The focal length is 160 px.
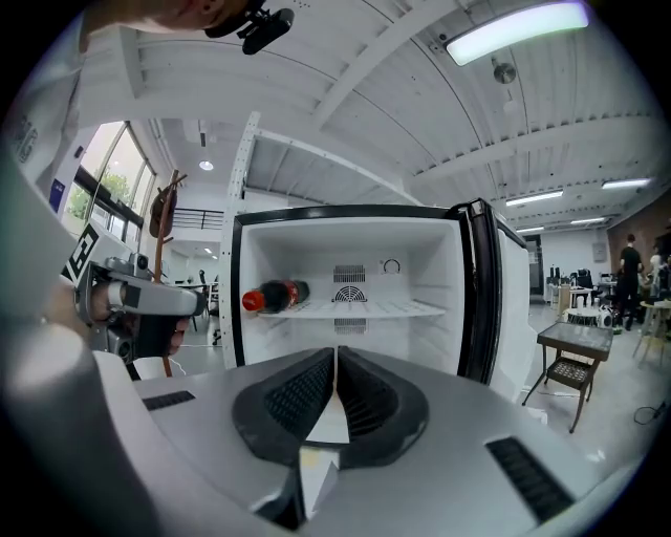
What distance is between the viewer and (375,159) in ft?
6.160

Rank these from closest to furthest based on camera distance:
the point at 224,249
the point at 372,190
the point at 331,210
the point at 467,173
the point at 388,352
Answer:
1. the point at 331,210
2. the point at 388,352
3. the point at 224,249
4. the point at 372,190
5. the point at 467,173

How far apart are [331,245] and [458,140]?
253.6cm

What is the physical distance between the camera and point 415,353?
1.184ft

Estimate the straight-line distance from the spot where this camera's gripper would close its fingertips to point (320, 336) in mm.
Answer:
363

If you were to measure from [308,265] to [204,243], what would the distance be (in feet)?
21.357

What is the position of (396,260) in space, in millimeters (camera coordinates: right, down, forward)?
(170, -21, 430)

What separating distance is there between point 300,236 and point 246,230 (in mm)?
100

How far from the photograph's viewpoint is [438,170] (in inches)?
81.04

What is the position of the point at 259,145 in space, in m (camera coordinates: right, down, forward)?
(-0.411, -0.655, 0.670)

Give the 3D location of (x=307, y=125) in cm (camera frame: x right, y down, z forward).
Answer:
(-30.6, -151.3, 132.8)

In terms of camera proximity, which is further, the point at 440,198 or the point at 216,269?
the point at 216,269

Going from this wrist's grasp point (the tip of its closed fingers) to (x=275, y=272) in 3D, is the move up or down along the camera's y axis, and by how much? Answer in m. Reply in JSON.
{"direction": "up", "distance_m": 0.043}

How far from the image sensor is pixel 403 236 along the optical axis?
29.5 centimetres

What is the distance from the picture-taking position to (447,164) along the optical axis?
1.911 m

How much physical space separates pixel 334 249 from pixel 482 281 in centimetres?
32.1

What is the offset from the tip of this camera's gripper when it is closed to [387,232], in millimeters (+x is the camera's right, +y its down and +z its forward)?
(100, -118, 172)

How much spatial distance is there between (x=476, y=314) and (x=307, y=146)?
1002mm

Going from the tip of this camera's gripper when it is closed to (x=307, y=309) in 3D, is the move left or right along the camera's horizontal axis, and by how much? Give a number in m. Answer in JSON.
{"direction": "left", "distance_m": 0.051}

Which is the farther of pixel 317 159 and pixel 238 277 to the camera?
pixel 317 159

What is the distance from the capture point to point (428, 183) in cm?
243.1

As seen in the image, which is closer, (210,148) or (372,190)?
(372,190)

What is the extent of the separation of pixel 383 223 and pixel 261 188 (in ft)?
4.147

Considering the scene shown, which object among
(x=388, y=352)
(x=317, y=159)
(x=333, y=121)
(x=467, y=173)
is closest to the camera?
(x=388, y=352)

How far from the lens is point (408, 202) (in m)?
1.380

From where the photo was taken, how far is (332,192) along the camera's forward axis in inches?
49.83

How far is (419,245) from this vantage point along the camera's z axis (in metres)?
0.335
